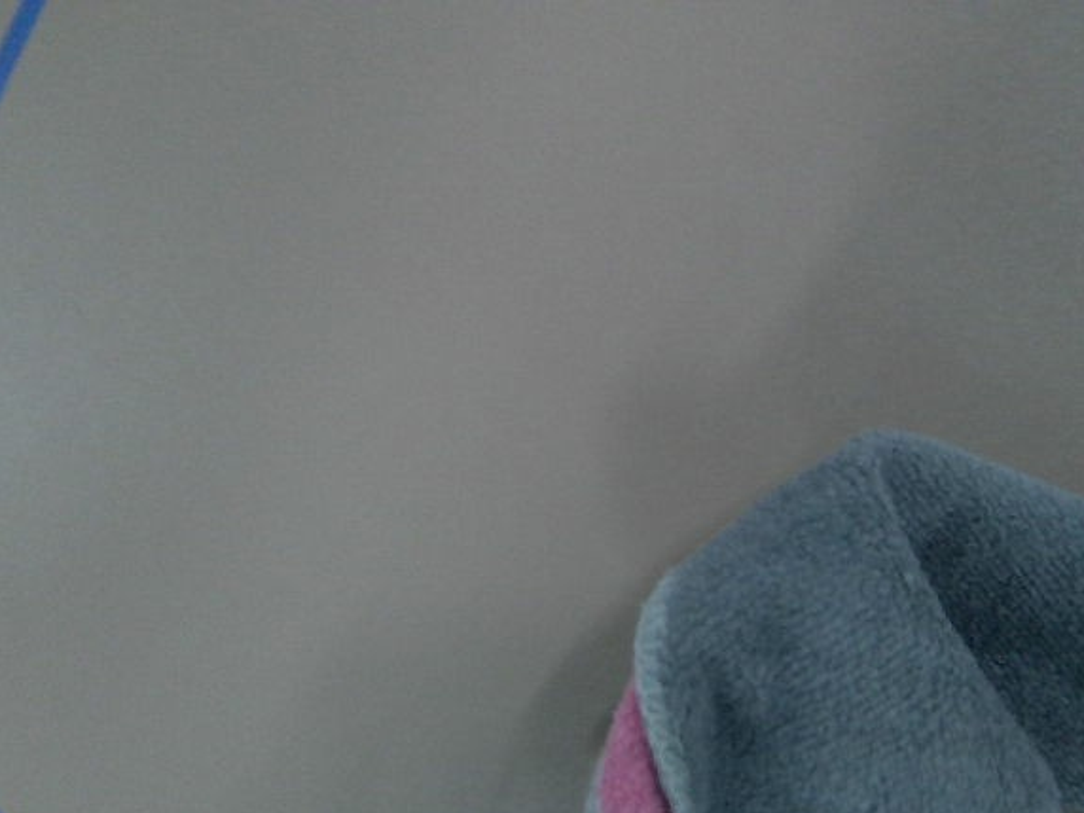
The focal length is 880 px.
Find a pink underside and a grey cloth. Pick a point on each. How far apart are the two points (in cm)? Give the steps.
Pink underside: pixel (635, 810), depth ≈ 14.7 cm
Grey cloth: pixel (973, 681), depth ≈ 16.4 cm
Difference in the image plane ≈ 6.7 cm
Depth difference = 16.4 − 14.7 = 1.7 cm
Straight-line distance = √(difference in the image plane² + depth difference²) = √(6.7² + 1.7²) = 6.9 cm
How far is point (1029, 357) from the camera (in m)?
0.19
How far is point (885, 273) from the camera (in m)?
0.20
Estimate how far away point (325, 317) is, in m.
0.25
